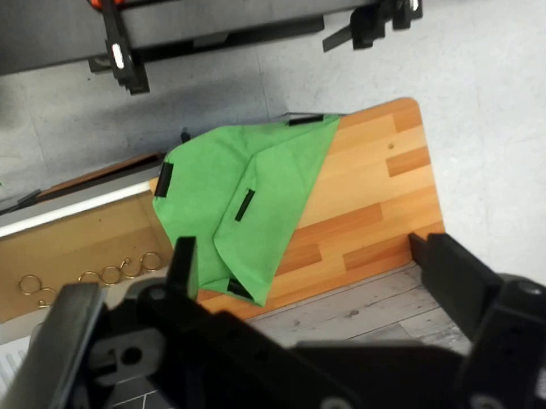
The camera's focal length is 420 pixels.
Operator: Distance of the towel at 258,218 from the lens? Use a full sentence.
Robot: The towel at 258,218 lies at roughly 0.582 m from the camera.
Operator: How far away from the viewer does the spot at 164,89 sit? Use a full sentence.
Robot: The spot at 164,89 has a depth from the camera of 1.081 m.
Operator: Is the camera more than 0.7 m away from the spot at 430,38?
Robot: yes
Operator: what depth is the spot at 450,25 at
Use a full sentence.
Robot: The distance between the lens and the spot at 450,25 is 1.156 m.
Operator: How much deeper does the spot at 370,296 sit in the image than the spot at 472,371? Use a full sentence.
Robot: The front-to-back separation from the spot at 472,371 back to the spot at 370,296 is 0.517 m.
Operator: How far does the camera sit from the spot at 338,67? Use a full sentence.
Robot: Relative to the camera, the spot at 338,67 sits at a depth of 1.135 m.
